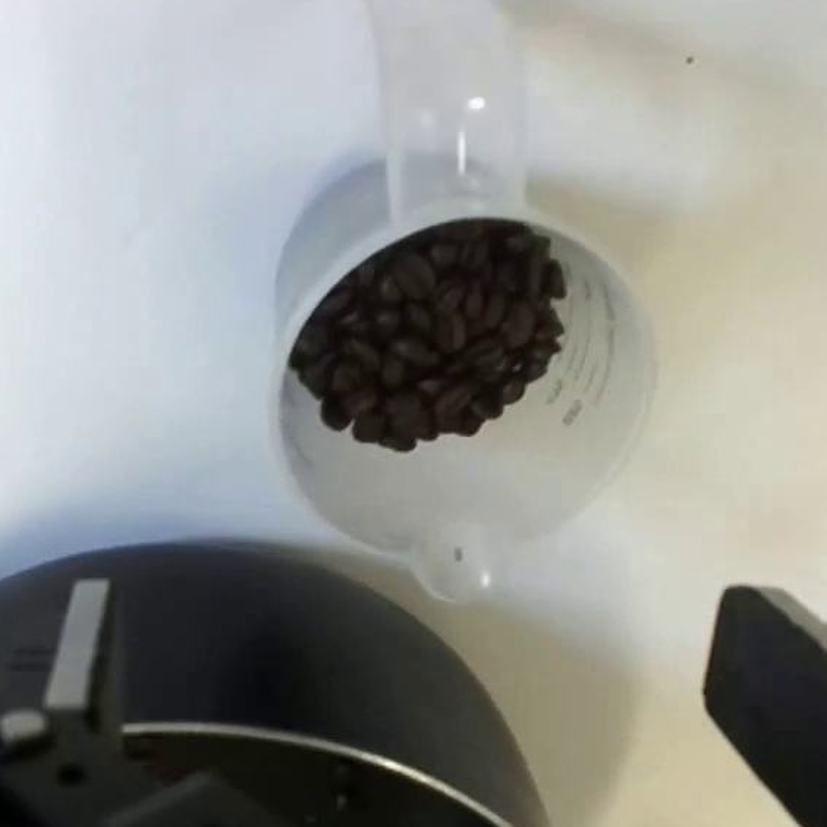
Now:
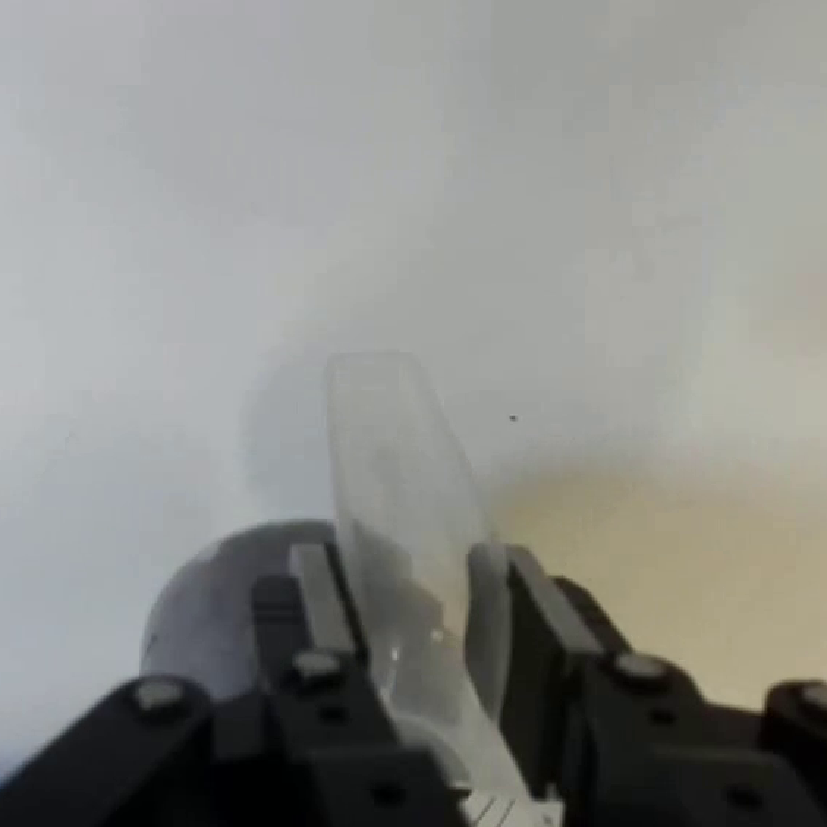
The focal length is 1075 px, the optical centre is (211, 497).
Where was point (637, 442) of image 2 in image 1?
[822, 101]
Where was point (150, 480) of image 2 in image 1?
[311, 151]
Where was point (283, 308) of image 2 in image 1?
out of view
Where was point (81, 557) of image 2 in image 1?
[233, 248]
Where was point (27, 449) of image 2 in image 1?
[185, 113]
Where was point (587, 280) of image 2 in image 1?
out of view
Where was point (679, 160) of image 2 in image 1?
out of view
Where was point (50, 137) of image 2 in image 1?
out of view
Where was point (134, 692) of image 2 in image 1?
on the gripper
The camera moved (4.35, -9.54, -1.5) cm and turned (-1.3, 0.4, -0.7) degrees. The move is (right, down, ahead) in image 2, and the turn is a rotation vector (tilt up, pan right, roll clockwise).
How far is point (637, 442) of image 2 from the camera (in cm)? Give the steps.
In image 1: (822, 101)
Lens distortion: small
With the camera's turn undone = (822, 101) rotated by (1.3, -0.4, 0.7) degrees = (822, 82)
Shift in y = 82 - 442 = -360 px
Pixels from centre = 82 - 497 = -415 px
Depth = (focal length * move down - pixels from centre * move ahead) / shift = (1075 * (-9.54) - (-415) * (-1.5)) / (-360) = (-10255.5 - 622.5) / (-360) = -10878 / (-360) = 30.2 cm
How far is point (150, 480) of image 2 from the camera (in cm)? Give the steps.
In image 1: (311, 151)
Lens distortion: small
With the camera's turn undone = (311, 151) rotated by (1.3, -0.4, 0.7) degrees = (309, 125)
Shift in y = 125 - 480 = -355 px
Pixels from centre = 125 - 497 = -372 px
Depth = (focal length * move down - pixels from centre * move ahead) / shift = (1075 * (-9.54) - (-372) * (-1.5)) / (-355) = (-10255.5 - 558) / (-355) = -10813.5 / (-355) = 30.5 cm
